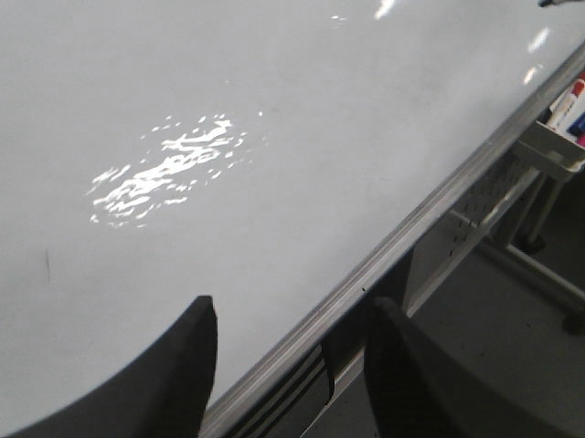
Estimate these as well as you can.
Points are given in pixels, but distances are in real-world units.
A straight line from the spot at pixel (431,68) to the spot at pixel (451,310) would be 946 mm long.
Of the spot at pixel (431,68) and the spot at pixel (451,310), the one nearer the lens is the spot at pixel (431,68).
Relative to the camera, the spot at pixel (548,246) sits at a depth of 1212 mm.
